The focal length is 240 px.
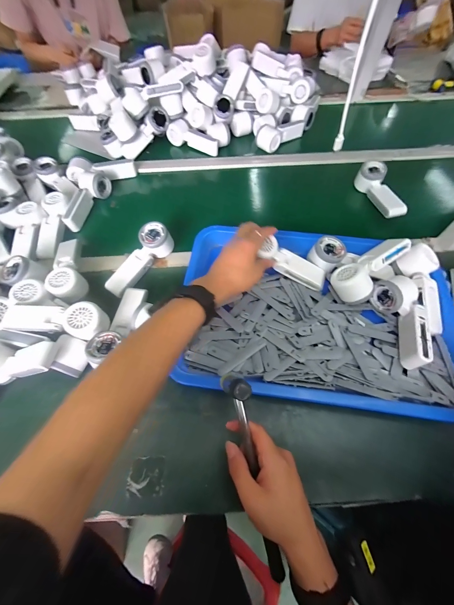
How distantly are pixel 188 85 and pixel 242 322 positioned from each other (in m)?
0.746

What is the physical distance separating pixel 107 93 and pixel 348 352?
0.981 metres

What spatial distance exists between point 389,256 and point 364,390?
0.796ft

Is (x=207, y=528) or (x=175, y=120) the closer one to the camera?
(x=207, y=528)

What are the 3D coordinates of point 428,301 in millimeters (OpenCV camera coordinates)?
(346, -2, 415)

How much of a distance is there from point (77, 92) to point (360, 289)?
3.841ft

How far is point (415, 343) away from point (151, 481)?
1.428 ft

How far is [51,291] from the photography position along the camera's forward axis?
45.5cm

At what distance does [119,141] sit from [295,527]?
0.914 m

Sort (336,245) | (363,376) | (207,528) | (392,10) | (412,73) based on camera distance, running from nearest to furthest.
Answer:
(363,376), (336,245), (207,528), (392,10), (412,73)

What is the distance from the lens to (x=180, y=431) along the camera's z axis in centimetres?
37.2

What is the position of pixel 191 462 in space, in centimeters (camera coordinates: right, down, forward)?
(-5.1, 23.2, 35.0)

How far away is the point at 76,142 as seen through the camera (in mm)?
750

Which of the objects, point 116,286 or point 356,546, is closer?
point 356,546

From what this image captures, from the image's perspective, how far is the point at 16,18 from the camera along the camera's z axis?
3.441 ft

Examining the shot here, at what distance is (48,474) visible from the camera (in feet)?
0.619

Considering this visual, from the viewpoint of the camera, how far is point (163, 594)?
48.5 cm

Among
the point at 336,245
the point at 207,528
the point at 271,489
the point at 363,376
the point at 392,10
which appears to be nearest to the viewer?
the point at 271,489

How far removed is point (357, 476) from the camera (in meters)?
0.333

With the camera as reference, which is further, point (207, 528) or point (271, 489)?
point (207, 528)

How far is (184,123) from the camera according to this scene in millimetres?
735

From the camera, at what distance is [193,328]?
0.311 meters

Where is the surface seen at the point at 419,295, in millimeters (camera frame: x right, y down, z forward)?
(336, -12, 421)
